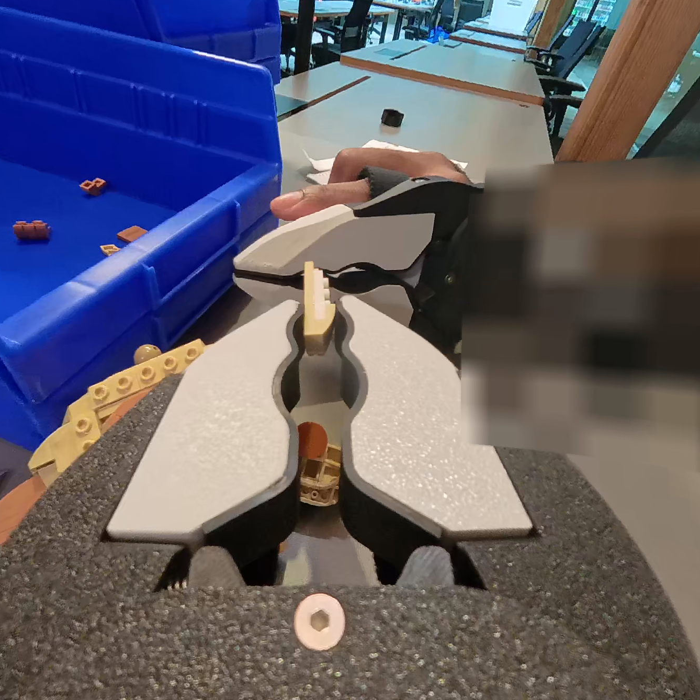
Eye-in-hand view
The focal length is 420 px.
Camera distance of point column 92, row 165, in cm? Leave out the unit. 29.6
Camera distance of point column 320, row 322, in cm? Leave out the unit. 13.1
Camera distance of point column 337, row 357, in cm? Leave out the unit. 25.8
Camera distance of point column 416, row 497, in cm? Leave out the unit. 7.0
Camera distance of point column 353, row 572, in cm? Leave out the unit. 16.9
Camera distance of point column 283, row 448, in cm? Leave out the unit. 7.7
